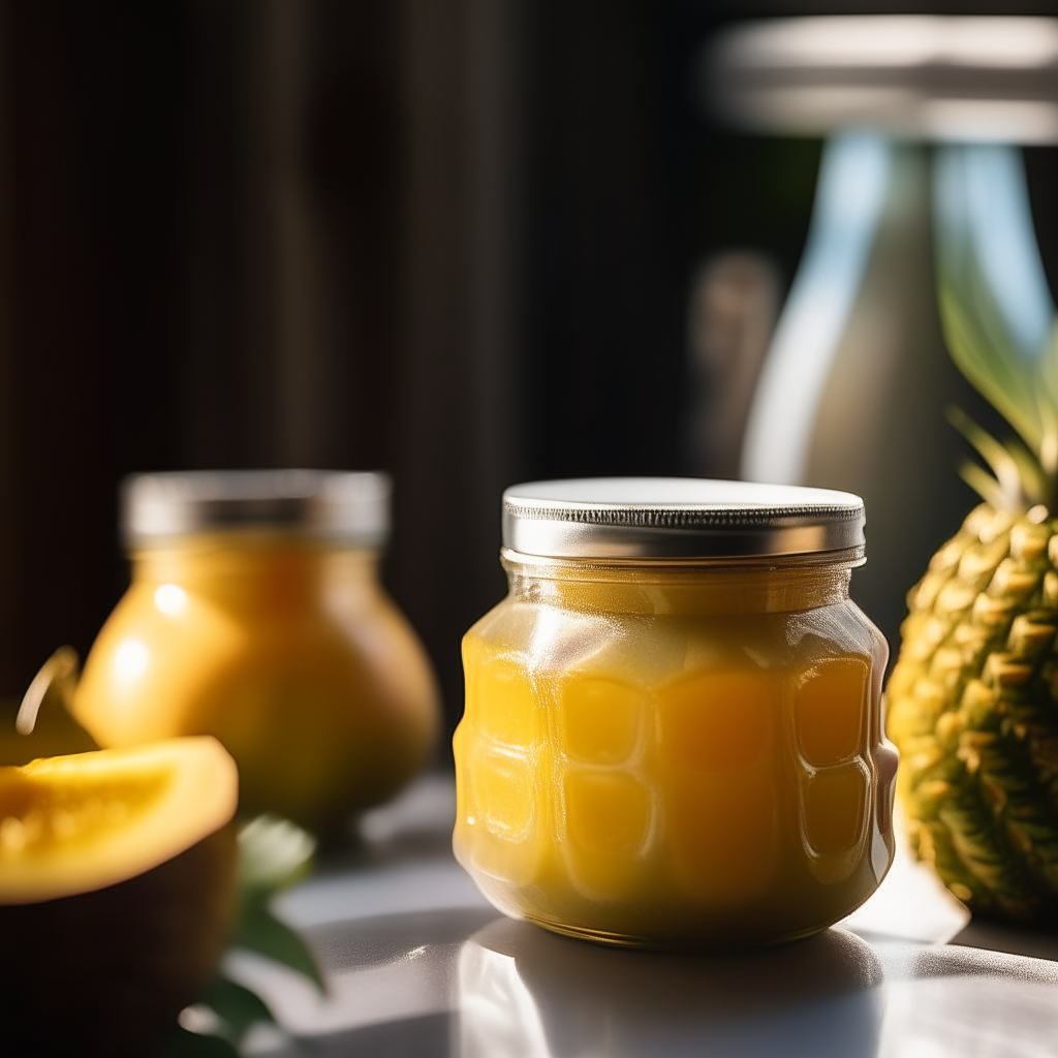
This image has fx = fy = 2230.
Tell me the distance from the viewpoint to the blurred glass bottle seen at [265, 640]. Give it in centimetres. Its depth is about 52.8 centimetres.
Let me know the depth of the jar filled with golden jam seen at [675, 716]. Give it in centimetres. The jar filled with golden jam seen at [675, 716] sits about 43.0 centimetres away.
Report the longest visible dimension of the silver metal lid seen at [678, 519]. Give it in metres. I'd guess 0.071 metres.
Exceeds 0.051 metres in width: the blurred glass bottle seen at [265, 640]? yep
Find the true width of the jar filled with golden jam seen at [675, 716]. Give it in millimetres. That'd be about 82 millimetres.
